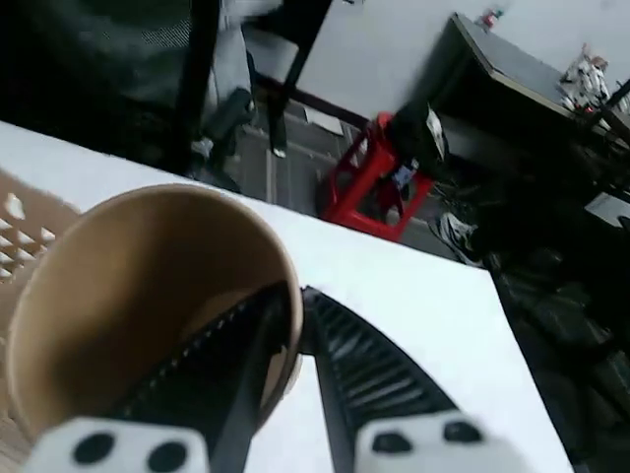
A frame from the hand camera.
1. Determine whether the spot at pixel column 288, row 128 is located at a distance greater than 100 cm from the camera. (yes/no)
Yes
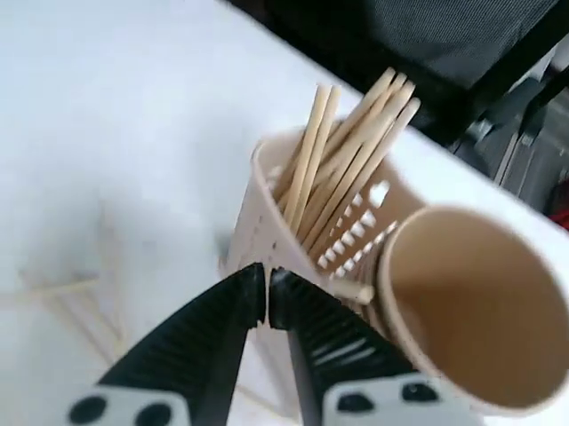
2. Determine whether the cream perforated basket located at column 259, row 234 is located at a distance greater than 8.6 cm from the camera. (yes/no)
Yes
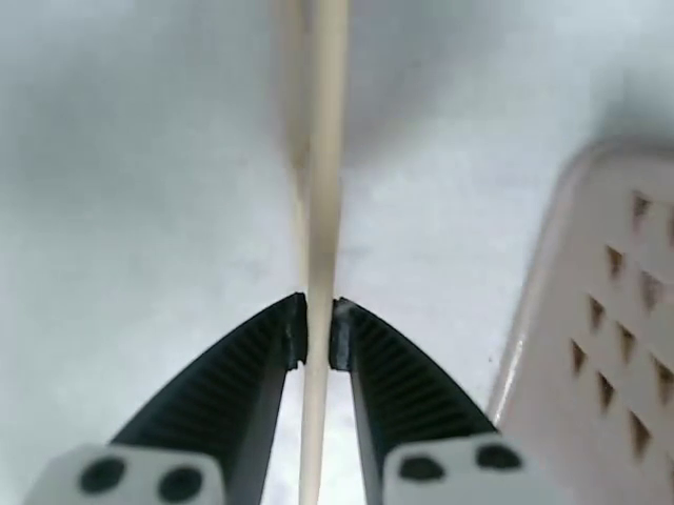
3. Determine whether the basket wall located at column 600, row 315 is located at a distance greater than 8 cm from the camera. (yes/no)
Yes
